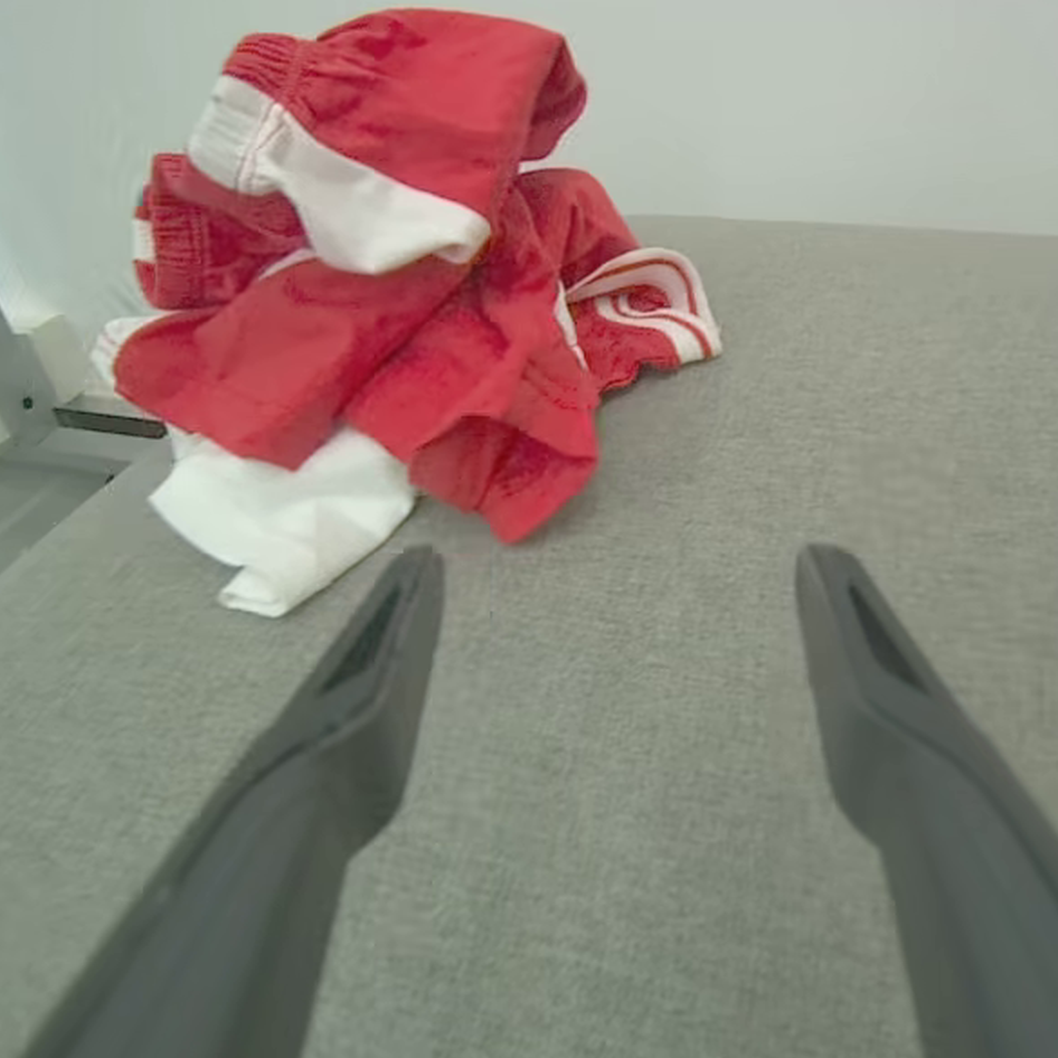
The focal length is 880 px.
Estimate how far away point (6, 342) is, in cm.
81.5
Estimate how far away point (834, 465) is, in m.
0.277
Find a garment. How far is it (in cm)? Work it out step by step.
Pixel: (416, 295)
Endpoints: (378, 444), (508, 20)
Apparent size = √((508 − 378)² + (444 − 20)²) = 443 px
True size ≈ 14.3 cm
Distance = focal length × true size / apparent size = 880 × 14.3 / 443 = 28.4 cm
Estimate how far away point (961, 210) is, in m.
0.611
